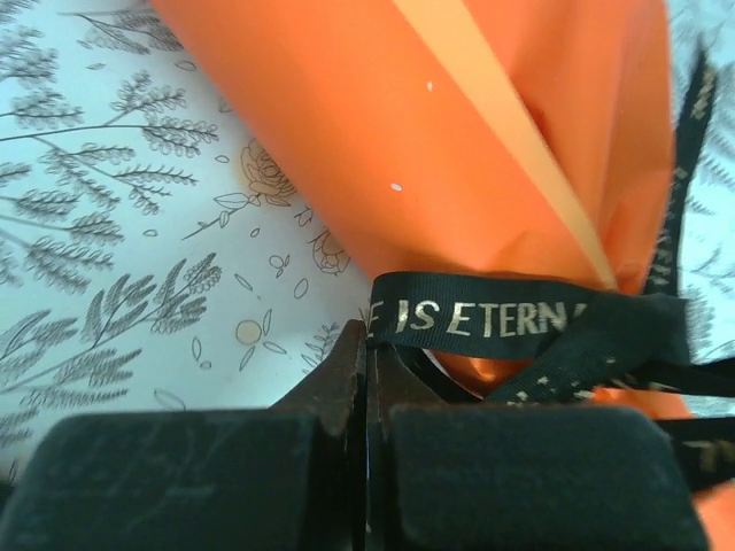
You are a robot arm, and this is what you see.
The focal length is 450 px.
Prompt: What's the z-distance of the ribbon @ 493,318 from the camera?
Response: 13.3 centimeters.

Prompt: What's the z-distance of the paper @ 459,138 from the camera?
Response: 12.8 centimeters.

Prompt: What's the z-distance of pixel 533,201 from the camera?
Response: 14.0 centimeters.

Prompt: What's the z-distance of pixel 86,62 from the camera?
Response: 15.3 centimeters.

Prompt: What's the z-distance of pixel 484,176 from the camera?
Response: 13.2 centimeters.

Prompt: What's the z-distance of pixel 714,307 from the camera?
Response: 27.0 centimeters.

